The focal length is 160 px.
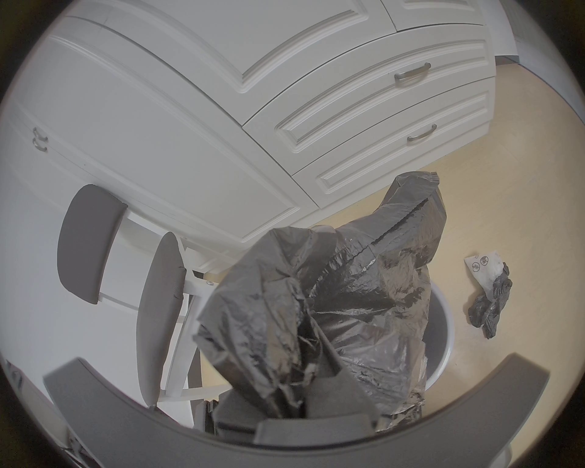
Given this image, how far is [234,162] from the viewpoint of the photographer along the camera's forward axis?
363 mm

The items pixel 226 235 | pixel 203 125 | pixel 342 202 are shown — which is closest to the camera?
pixel 203 125

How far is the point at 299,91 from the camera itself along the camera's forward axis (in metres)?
0.245

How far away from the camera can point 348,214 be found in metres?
0.569

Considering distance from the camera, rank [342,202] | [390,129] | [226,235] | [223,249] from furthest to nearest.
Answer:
[223,249] → [226,235] → [342,202] → [390,129]

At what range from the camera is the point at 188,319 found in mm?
225

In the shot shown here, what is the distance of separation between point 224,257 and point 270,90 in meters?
0.667

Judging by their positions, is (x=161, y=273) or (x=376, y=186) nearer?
(x=161, y=273)

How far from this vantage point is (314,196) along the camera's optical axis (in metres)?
0.504

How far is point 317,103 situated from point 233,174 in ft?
0.875

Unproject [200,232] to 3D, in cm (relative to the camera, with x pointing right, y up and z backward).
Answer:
(-36.1, 0.9, -56.5)

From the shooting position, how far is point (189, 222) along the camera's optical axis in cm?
50.9

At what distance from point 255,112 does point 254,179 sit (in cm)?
17.8

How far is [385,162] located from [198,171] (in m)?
0.538

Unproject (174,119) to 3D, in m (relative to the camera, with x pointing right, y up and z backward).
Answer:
(-0.250, 0.244, -0.239)

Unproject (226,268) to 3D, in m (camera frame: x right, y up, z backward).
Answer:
(-0.392, -0.203, -0.888)

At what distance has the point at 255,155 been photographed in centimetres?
35.6

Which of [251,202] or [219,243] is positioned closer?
[251,202]

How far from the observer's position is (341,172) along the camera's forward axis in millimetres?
434

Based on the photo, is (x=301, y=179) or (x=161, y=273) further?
(x=301, y=179)

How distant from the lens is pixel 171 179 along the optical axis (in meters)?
0.354

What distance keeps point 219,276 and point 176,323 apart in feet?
2.536

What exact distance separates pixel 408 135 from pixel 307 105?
304 millimetres
